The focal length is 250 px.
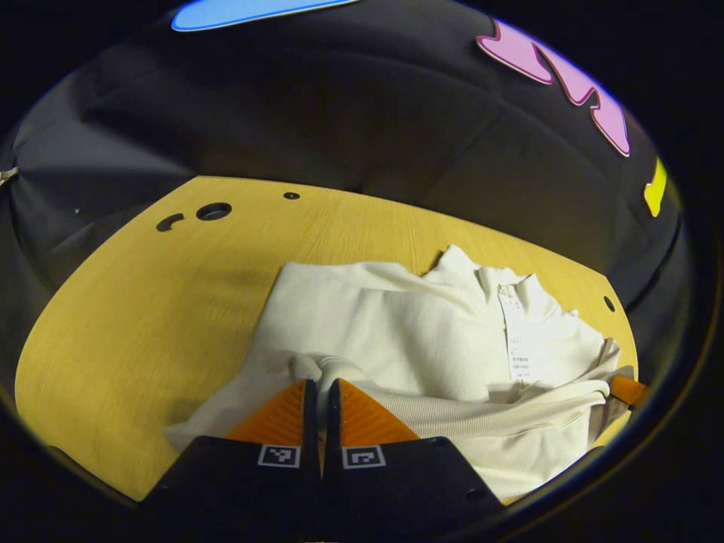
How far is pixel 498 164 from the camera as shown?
10.92 inches

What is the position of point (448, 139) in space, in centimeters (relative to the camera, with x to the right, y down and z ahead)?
(12.7, -20.4, 27.1)

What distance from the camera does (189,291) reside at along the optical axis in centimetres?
18.0

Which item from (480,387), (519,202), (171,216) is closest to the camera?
(480,387)

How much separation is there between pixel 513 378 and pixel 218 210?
1.387 ft

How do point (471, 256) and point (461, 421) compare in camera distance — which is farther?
point (471, 256)

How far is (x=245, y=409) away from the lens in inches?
4.26

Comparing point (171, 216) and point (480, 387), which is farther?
point (171, 216)

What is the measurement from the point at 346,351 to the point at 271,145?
1.084ft

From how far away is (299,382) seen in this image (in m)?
0.119

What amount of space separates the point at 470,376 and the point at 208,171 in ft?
1.638

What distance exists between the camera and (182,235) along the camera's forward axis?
0.771ft

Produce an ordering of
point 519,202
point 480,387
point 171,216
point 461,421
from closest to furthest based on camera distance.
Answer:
point 461,421 < point 480,387 < point 171,216 < point 519,202

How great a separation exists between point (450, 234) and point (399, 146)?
159mm

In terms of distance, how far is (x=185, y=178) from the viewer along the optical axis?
34.4 cm

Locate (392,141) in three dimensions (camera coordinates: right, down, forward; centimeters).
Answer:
(4.8, -19.7, 28.0)

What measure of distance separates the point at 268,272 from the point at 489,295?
23.8 cm

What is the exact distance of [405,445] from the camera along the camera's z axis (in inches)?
2.54

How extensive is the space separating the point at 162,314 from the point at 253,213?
0.636 feet

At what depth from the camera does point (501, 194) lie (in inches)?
12.33

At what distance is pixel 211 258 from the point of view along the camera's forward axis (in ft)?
0.714

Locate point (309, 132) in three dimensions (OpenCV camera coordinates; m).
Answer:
(-0.063, -0.219, 0.277)

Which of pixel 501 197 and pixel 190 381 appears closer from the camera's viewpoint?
pixel 190 381
